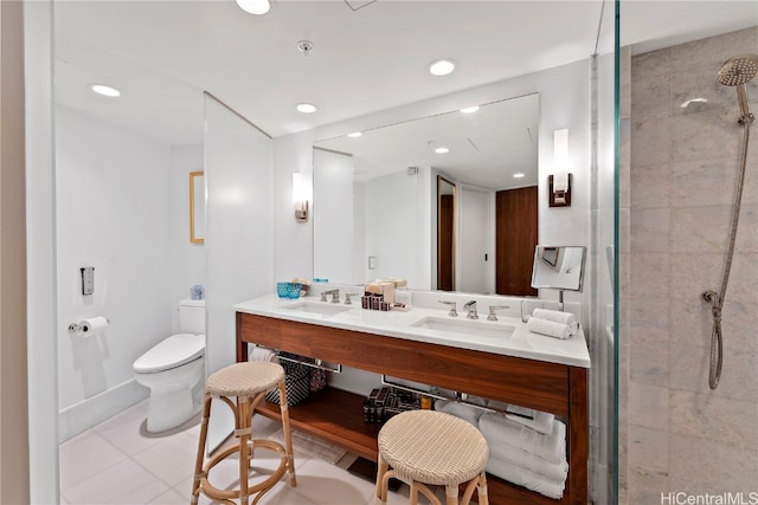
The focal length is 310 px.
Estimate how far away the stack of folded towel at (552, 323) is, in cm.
136.9
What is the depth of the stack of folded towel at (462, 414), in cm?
153.7
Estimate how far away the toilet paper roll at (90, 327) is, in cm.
205.1
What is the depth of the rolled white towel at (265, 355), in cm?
204.9
